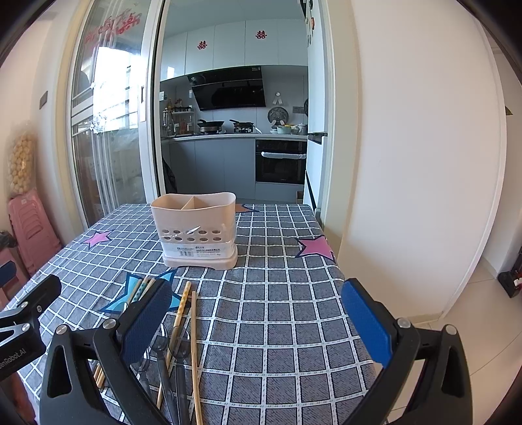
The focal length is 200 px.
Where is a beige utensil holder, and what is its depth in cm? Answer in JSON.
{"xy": [194, 226], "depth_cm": 33.6}
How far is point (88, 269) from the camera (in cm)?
33.6
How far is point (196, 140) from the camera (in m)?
2.007
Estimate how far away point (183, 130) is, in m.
2.366
